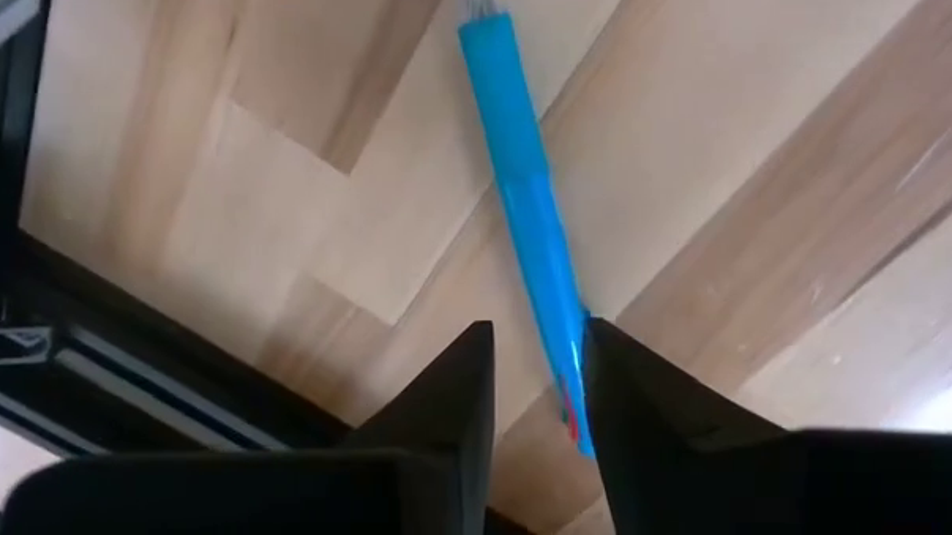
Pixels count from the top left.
- how far left right up down to get on the blue marker
No need to be exact.
- Left 0 centimeters, up 2 centimeters.
- Please tell me the depth of the blue marker as seen from the camera. No need to be exact.
- 13 centimeters.
